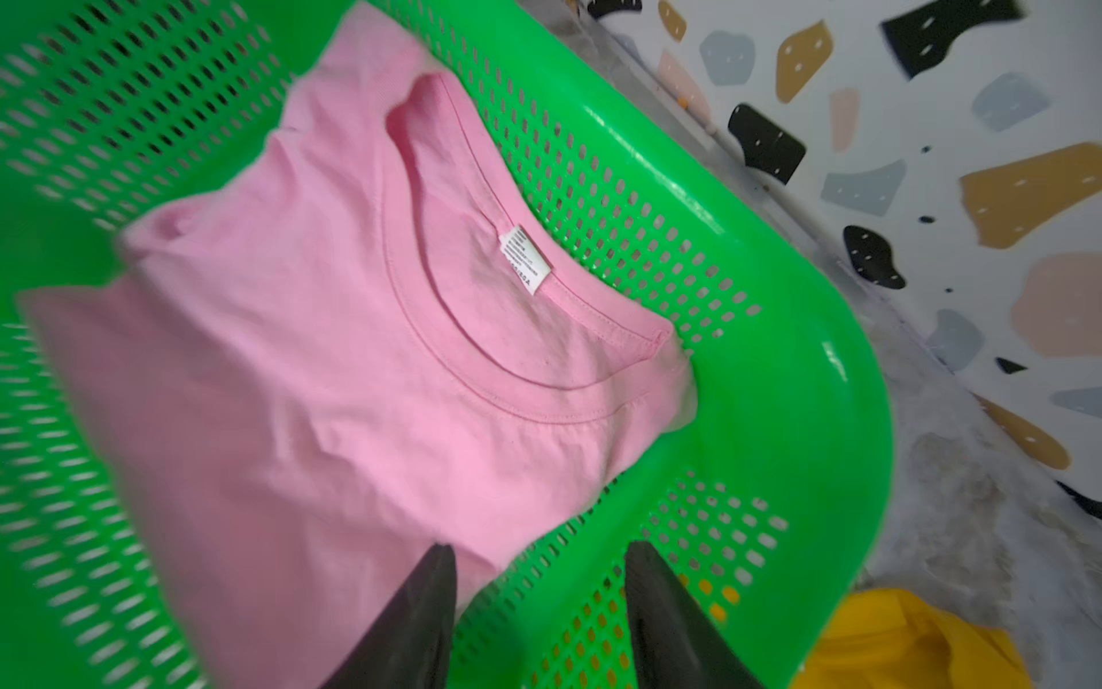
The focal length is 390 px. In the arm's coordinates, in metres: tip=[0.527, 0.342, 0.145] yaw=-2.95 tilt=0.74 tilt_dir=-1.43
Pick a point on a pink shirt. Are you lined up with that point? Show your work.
Pink shirt: at (334, 398)
Where the gripper would land if it went straight down: (537, 516)
Gap right in the picture ≈ -0.101 m
Gap up in the picture ≈ 0.049 m
Picture right, in the arm's axes = (cos(yaw), sin(yaw)) = (cos(-2.95), sin(-2.95)) = (-0.982, -0.190)
Picture up, in the arm's axes = (-sin(yaw), cos(yaw)) = (0.190, -0.982)
Move = gap right * picture right + gap up * picture up = -0.101 * (-0.982, -0.190) + 0.049 * (0.190, -0.982) = (0.108, -0.029) m
Goal = tip + move = (0.527, 0.342) + (0.108, -0.029) = (0.635, 0.313) m
Distance to move = sqrt(0.108^2 + (-0.029)^2) = 0.112 m
Lined up (within 0.02 m)? 0.112 >= 0.02, so no
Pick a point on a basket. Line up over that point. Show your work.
Basket: at (143, 89)
Where the gripper would land if it went straight down: (537, 516)
Gap right in the picture ≈ -0.192 m
Gap up in the picture ≈ 0.180 m
Picture right, in the arm's axes = (cos(yaw), sin(yaw)) = (cos(-2.95), sin(-2.95)) = (-0.982, -0.190)
Picture up, in the arm's axes = (-sin(yaw), cos(yaw)) = (0.190, -0.982)
Move = gap right * picture right + gap up * picture up = -0.192 * (-0.982, -0.190) + 0.180 * (0.190, -0.982) = (0.223, -0.140) m
Goal = tip + move = (0.527, 0.342) + (0.223, -0.140) = (0.750, 0.202) m
Distance to move = sqrt(0.223^2 + (-0.140)^2) = 0.263 m
Lined up before moving (within 0.02 m)? 0.263 >= 0.02, so no
